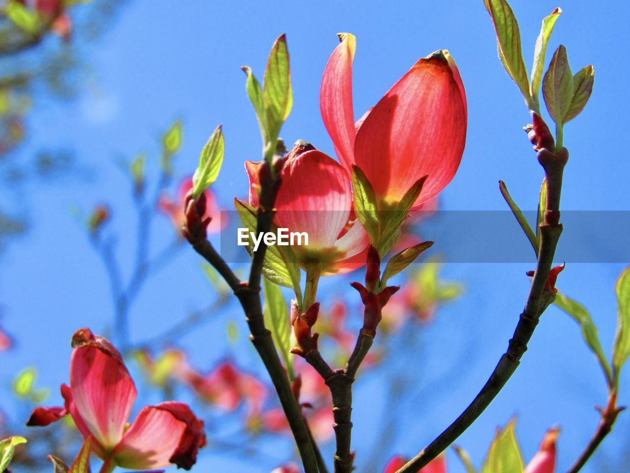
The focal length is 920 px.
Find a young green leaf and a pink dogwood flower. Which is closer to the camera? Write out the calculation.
Young green leaf: pixel (277, 87), depth: about 19.5 cm
Pink dogwood flower: pixel (398, 125), depth: about 22.3 cm
Compare the depths: 19.5 < 22.3
Closer to the camera: young green leaf
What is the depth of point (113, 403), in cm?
23.6
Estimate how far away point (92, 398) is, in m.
0.235
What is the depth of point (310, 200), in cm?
22.5
